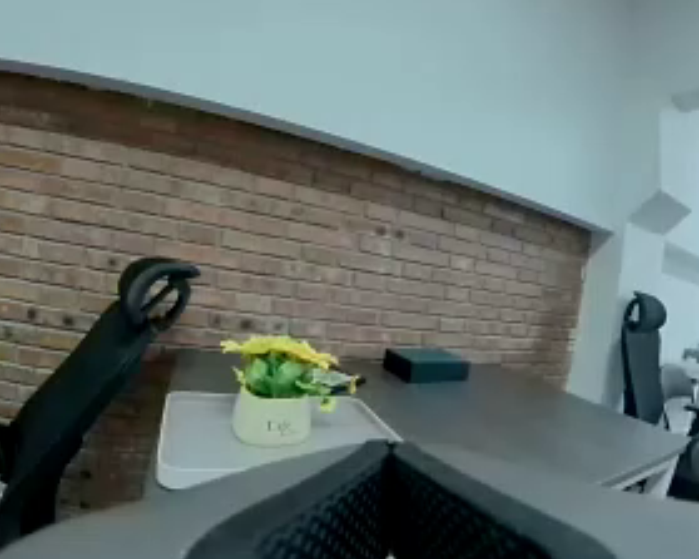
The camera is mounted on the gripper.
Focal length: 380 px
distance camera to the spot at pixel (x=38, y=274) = 88 centimeters
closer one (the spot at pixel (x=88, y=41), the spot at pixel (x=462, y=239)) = The spot at pixel (x=88, y=41)
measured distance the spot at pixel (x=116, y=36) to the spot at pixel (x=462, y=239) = 123 centimeters
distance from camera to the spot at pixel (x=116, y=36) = 77 centimeters
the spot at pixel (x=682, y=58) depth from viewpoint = 122 centimeters
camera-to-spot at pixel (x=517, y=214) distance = 142 centimeters
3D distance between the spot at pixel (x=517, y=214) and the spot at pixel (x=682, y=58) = 117 centimeters
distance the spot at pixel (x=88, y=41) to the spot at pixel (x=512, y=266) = 157 centimeters
